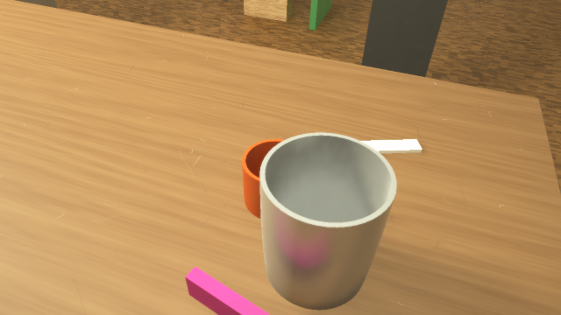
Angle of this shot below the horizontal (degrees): 41
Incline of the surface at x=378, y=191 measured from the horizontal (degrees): 89
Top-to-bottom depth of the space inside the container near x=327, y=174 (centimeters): 7.4
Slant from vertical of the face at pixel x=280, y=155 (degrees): 0
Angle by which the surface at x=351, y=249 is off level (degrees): 89
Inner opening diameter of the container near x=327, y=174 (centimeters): 6.6
